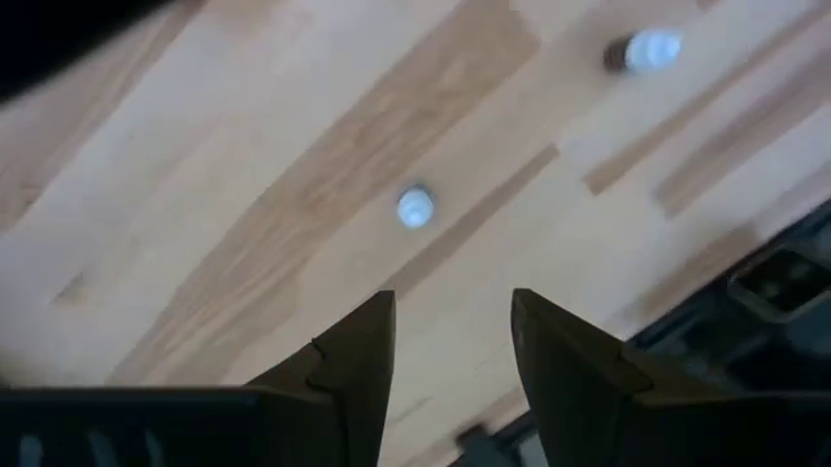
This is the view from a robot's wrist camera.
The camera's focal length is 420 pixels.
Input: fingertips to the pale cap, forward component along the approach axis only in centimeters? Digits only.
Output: 13.4
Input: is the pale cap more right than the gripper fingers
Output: no
